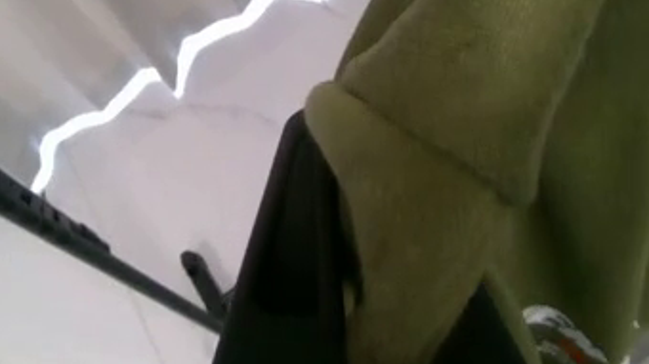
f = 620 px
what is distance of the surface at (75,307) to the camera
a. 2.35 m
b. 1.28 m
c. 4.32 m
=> b. 1.28 m
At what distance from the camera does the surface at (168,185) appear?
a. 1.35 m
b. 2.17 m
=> a. 1.35 m
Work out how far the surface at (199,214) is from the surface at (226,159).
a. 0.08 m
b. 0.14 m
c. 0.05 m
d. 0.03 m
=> b. 0.14 m
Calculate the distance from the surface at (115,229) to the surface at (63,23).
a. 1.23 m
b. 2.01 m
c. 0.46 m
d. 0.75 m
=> c. 0.46 m
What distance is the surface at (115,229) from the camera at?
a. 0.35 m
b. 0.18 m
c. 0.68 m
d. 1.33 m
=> d. 1.33 m
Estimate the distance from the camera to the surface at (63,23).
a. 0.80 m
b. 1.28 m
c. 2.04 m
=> b. 1.28 m
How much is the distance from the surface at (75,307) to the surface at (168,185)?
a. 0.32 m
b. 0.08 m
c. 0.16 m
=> a. 0.32 m
